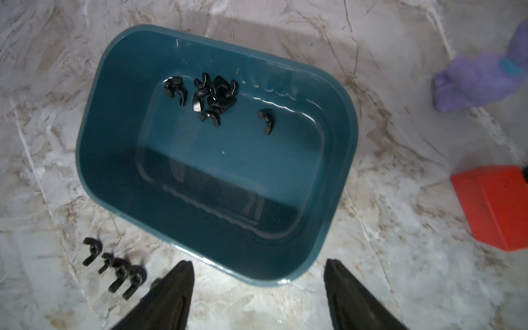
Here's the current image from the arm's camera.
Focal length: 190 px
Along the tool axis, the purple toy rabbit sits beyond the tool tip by 0.082 m.
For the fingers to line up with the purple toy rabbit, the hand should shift 0.155 m to the right.
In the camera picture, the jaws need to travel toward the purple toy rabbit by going up.
